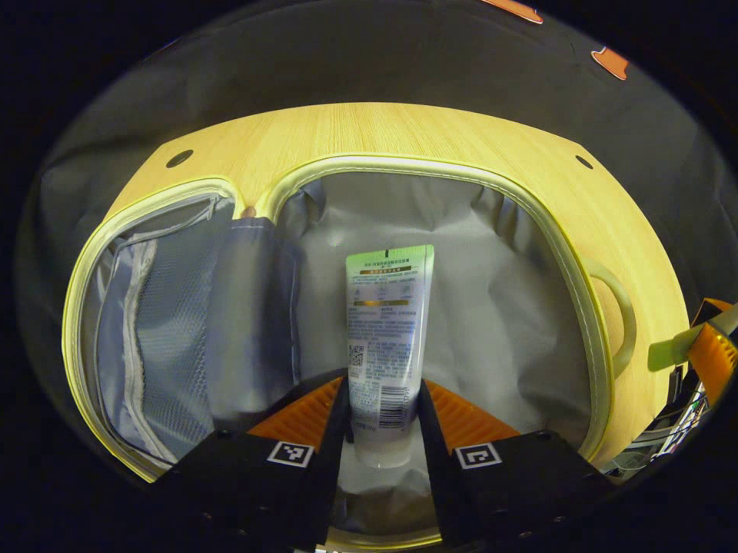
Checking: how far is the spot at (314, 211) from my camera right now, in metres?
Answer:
0.185 m
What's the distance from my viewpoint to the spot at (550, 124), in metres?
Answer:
0.366 m
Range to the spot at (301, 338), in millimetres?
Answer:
162 mm
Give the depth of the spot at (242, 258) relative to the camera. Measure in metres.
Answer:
0.124 m
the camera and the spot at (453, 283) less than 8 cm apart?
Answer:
No
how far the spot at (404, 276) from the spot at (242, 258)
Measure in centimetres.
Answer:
9.0 cm
